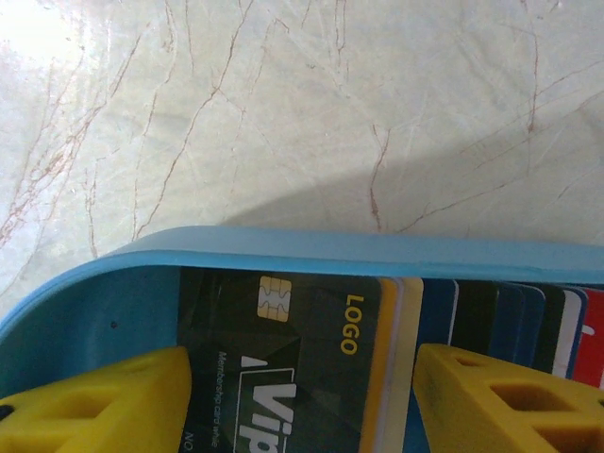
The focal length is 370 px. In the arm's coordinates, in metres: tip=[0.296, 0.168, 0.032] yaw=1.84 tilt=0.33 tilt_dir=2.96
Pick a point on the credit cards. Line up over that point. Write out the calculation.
Credit cards: pixel (310, 349)
Spot straight below the gripper: (303, 367)
Error right in the image ≈ 0.001 m
Error up in the image ≈ 0.005 m
Image right, in the arm's axes = (cos(yaw), sin(yaw)) = (cos(1.84), sin(1.84)) = (-0.266, 0.964)
Image up, in the arm's axes = (-sin(yaw), cos(yaw)) = (-0.964, -0.266)
Move = error right × image right + error up × image up = 0.001 × (-0.266, 0.964) + 0.005 × (-0.964, -0.266) = (-0.005, 0.000) m
Target = tip + move = (0.296, 0.168) + (-0.005, 0.000) = (0.291, 0.168) m
Length of the move = √((-0.005)² + 0.000²) = 0.005 m
Already lined up (within 0.02 m)? 0.005 < 0.02, so yes
